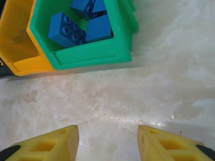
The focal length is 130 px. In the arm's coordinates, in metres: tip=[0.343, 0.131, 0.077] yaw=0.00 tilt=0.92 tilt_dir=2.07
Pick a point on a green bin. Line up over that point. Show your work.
Green bin: at (90, 57)
Spot straight below the gripper: (139, 129)
Offset right in the picture ≈ -0.041 m
Offset up in the picture ≈ 0.084 m
Picture right, in the arm's axes = (cos(yaw), sin(yaw)) = (cos(0.00), sin(0.00)) = (1.000, 0.000)
Picture up, in the arm's axes = (-sin(yaw), cos(yaw)) = (0.000, 1.000)
Move = offset right × picture right + offset up × picture up = -0.041 × (1.000, 0.000) + 0.084 × (0.000, 1.000) = (-0.041, 0.084) m
Goal = tip + move = (0.343, 0.131) + (-0.041, 0.084) = (0.302, 0.215) m
Length of the move = √((-0.041)² + 0.084²) = 0.093 m
Lined up before moving (within 0.02 m)? 0.093 ≥ 0.02, so no
